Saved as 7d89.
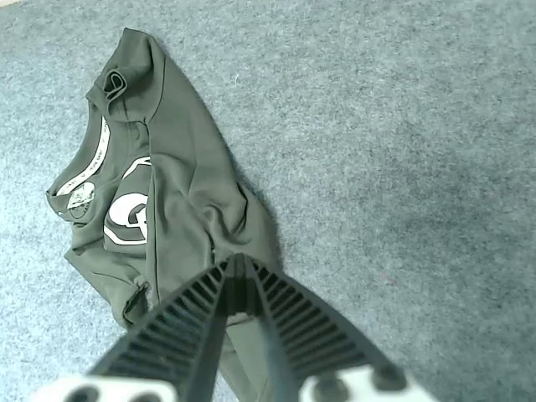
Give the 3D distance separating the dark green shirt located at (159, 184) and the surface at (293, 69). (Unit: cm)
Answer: 16.1 cm
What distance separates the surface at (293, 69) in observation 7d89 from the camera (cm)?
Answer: 35.0 cm
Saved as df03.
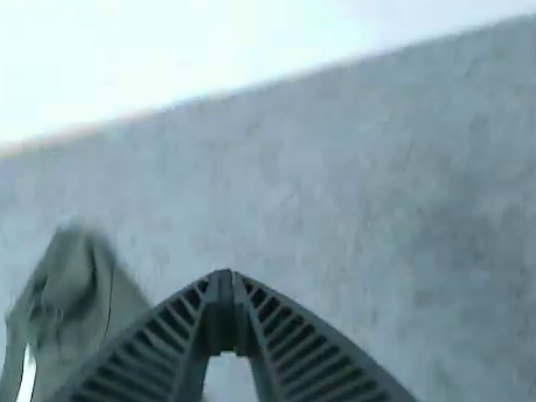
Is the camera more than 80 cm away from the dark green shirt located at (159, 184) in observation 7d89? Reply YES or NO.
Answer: NO
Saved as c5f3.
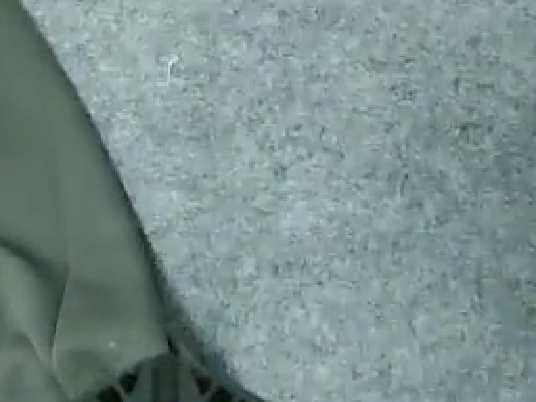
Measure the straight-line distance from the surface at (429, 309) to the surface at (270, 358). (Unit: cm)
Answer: 6.0 cm
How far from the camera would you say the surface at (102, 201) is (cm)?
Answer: 33.3 cm
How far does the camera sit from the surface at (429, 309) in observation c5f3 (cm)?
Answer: 31.4 cm
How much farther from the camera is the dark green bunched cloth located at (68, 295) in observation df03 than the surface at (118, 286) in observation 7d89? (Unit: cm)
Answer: 6.2 cm
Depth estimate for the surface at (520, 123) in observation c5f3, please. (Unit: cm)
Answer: 32.7 cm
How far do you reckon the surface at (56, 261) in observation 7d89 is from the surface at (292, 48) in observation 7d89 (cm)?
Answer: 30.0 cm
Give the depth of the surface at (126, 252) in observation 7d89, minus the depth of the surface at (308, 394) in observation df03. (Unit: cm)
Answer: 23.6 cm
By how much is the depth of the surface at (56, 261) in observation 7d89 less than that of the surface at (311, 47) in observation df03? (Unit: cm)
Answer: 8.7 cm
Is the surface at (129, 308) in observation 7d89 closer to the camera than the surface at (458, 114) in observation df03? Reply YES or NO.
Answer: YES
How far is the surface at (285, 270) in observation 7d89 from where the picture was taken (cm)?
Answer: 30.2 cm
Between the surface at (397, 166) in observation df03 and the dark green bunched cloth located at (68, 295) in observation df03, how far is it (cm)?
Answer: 26.0 cm
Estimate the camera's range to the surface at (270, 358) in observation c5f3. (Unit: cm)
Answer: 31.5 cm
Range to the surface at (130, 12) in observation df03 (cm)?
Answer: 42.1 cm
